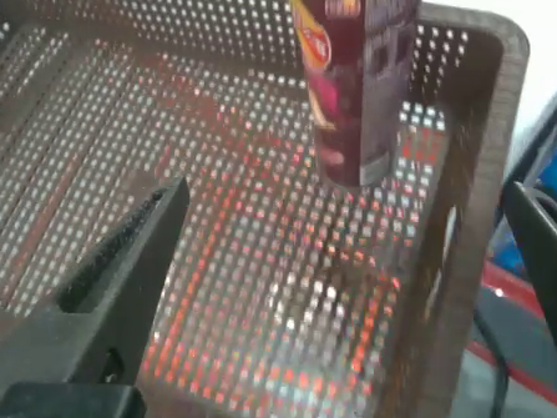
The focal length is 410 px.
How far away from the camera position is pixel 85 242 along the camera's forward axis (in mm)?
369

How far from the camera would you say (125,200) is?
37.7cm

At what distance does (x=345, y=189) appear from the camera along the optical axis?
327mm

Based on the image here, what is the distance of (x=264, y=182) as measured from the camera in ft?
1.158

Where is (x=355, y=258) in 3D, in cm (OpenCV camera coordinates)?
(6.1, 3.9, 31.4)

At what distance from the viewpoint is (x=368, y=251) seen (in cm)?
31.4

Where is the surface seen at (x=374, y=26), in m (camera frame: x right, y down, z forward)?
(0.041, -0.078, 0.172)

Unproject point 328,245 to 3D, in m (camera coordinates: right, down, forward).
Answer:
(0.040, 0.029, 0.322)

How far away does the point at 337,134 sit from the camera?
250 mm

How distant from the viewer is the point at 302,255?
0.324 m

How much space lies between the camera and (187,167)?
1.226 feet

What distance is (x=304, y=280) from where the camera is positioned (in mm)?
317
